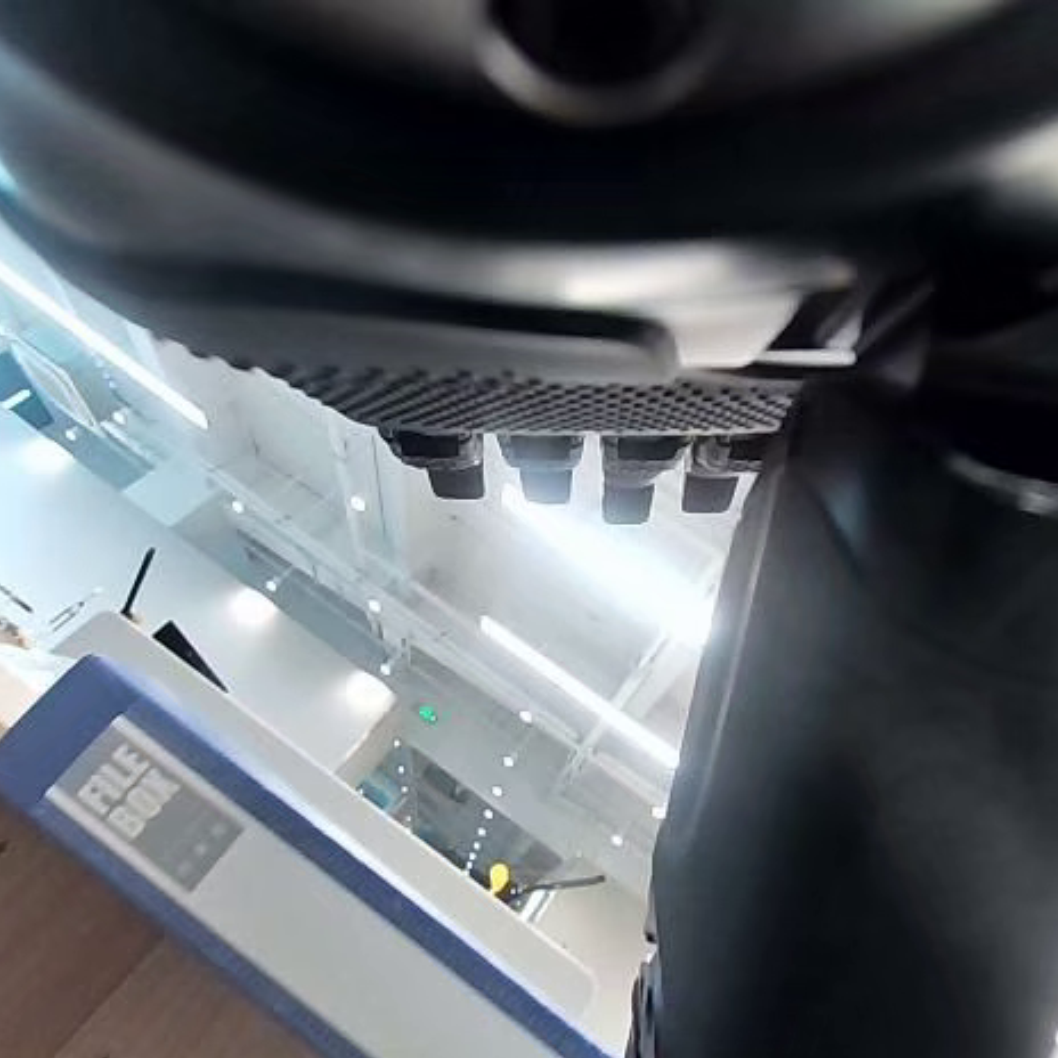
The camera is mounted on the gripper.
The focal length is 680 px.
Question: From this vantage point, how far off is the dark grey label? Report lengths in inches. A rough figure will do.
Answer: 11 in

